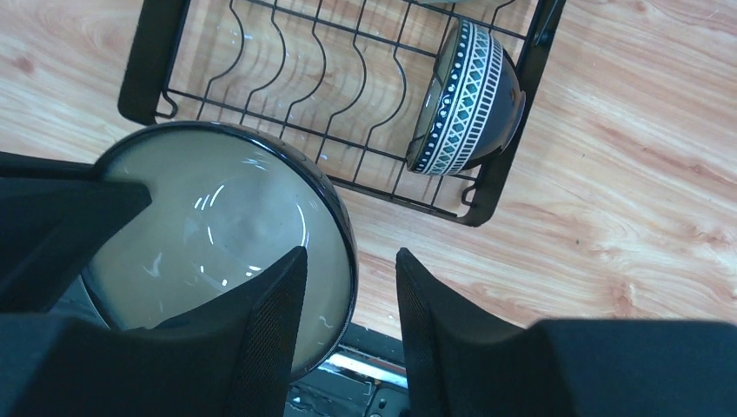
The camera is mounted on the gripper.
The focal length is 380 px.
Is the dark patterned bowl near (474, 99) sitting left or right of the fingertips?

right

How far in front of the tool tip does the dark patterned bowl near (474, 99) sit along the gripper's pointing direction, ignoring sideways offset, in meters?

0.114 m

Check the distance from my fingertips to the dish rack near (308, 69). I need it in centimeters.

23.7 cm

